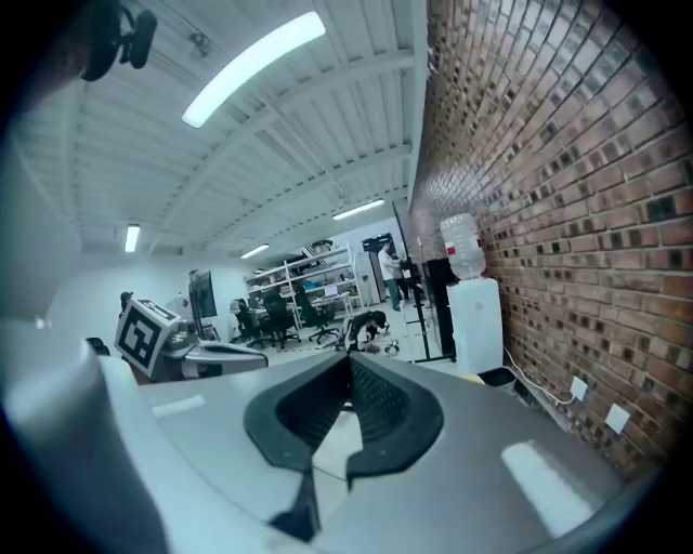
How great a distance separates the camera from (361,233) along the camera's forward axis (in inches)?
187.52

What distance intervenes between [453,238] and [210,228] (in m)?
4.49

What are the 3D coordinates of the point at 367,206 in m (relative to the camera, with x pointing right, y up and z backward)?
(0.345, 1.401, -3.236)

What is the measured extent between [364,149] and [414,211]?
5.940ft

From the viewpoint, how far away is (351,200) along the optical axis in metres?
3.77

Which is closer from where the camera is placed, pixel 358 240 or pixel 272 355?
pixel 272 355

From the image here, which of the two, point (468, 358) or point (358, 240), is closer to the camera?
point (468, 358)

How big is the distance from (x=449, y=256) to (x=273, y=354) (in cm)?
322.7

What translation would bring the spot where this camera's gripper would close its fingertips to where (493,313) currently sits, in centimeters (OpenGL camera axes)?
(90.7, -19.9, -72.0)

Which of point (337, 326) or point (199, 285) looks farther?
point (337, 326)

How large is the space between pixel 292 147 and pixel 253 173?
0.74m

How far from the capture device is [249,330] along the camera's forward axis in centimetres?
321.6

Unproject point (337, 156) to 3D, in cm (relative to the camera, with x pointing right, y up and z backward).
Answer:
(-20.8, 178.2, -216.7)

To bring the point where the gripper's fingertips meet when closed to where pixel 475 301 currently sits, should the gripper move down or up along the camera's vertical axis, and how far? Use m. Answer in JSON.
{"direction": "down", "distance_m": 0.121}

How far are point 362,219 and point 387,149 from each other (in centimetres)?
215.5

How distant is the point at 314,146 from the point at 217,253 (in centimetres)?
427.0

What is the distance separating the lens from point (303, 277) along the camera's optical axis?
4.33 m

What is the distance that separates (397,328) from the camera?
2735 mm

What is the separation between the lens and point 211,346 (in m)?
0.18

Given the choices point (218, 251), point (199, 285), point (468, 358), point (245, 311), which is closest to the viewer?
point (468, 358)

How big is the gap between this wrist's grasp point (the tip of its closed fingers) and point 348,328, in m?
2.12

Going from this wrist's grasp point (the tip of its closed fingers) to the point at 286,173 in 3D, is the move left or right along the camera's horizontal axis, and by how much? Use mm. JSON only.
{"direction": "left", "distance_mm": 1016}

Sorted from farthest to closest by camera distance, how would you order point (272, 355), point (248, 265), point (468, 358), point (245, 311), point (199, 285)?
1. point (248, 265)
2. point (245, 311)
3. point (272, 355)
4. point (199, 285)
5. point (468, 358)

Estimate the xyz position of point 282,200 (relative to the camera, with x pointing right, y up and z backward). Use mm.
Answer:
(-1302, 1378, -2805)

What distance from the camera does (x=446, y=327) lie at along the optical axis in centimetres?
147.1

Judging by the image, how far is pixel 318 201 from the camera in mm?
3447

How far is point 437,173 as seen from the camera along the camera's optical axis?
1481 mm
